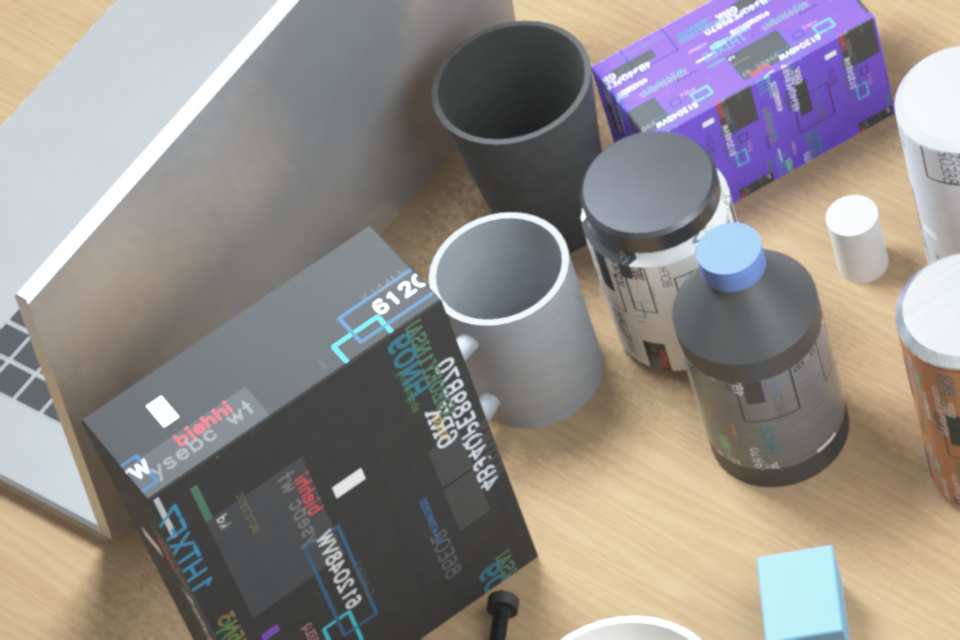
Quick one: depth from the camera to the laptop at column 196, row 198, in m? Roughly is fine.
1.8
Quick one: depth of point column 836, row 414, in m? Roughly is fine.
1.8
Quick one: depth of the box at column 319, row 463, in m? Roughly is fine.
1.7
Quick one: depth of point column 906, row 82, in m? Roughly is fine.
1.8
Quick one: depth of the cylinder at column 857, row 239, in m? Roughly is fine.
1.9
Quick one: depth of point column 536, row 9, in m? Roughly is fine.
2.1
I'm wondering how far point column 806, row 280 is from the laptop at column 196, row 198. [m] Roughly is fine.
0.3
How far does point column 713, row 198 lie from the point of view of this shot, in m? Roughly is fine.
1.8
